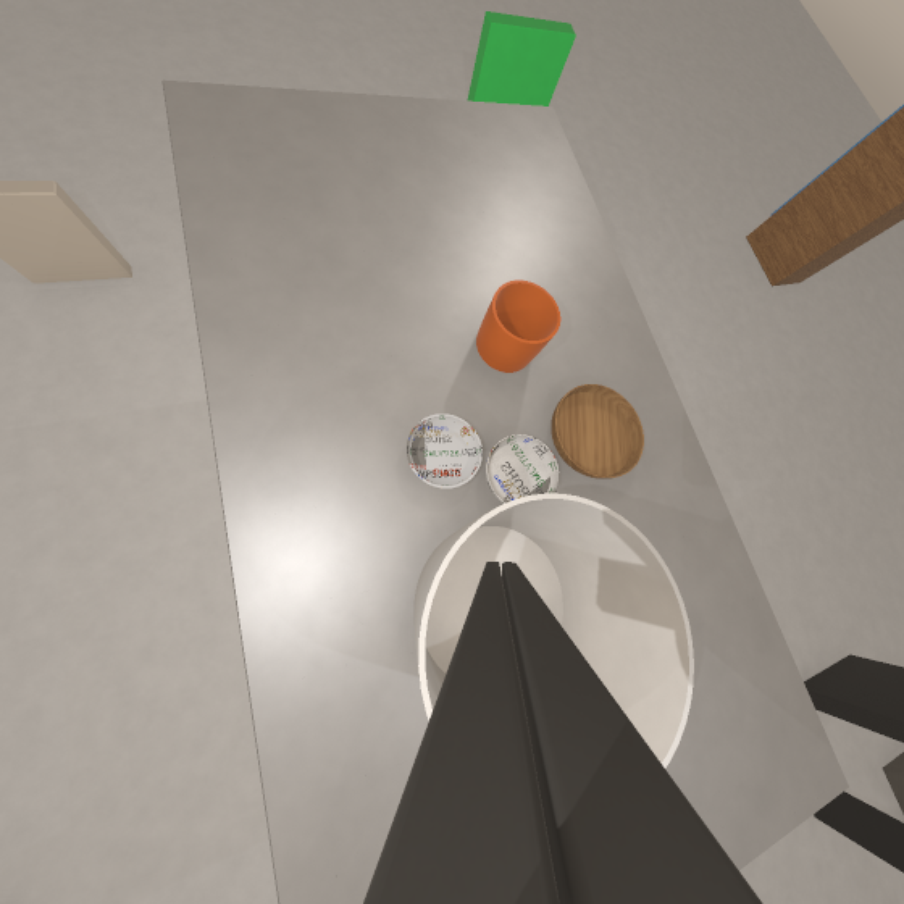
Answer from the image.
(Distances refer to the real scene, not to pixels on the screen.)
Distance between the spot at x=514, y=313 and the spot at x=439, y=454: 23.4 centimetres
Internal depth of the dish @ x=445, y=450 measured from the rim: 1.2 centimetres
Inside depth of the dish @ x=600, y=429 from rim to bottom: 1.8 centimetres
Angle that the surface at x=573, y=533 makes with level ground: 85 degrees
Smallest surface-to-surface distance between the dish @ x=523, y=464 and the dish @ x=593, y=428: 1.6 centimetres
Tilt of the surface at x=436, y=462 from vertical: 90 degrees
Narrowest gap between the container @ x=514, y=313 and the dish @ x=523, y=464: 9.7 centimetres
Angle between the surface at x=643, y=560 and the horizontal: 86 degrees
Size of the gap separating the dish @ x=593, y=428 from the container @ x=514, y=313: 6.6 centimetres
